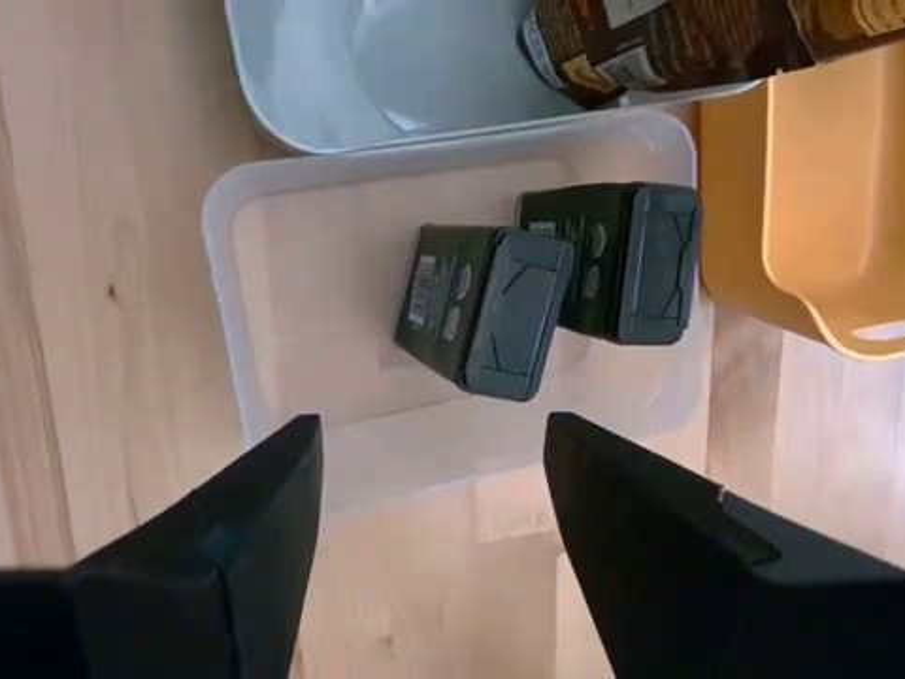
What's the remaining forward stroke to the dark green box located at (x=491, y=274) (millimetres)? 103 millimeters
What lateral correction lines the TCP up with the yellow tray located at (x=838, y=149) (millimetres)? right: 237 millimeters
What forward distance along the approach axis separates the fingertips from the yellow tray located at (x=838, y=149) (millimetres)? 244 millimeters
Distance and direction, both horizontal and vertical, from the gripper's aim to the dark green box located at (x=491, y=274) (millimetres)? right: 28 millimeters, then up: 5 millimeters
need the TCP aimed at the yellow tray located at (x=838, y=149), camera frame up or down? up
